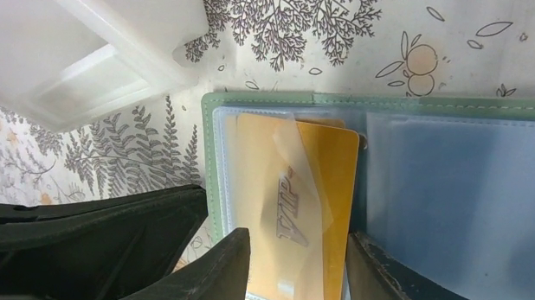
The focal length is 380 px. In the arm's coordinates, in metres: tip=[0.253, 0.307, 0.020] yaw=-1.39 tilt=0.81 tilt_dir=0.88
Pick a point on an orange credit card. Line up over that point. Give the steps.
Orange credit card: at (301, 215)
Spot straight below the gripper: (303, 235)
Gap right in the image ≈ -0.002 m
Gap up in the image ≈ 0.008 m
Image right, in the arm's axes = (cos(yaw), sin(yaw)) = (cos(-1.39), sin(-1.39)) = (0.180, -0.984)
Image up, in the arm's axes = (-sin(yaw), cos(yaw)) = (0.984, 0.180)
Move = gap right × image right + gap up × image up = -0.002 × (0.180, -0.984) + 0.008 × (0.984, 0.180) = (0.008, 0.003) m
New position = tip + move = (0.253, 0.307) + (0.008, 0.003) = (0.261, 0.310) m
Distance to move = √(0.008² + 0.003²) = 0.009 m
Lined up before moving (within 0.02 m)? 0.009 < 0.02, so yes
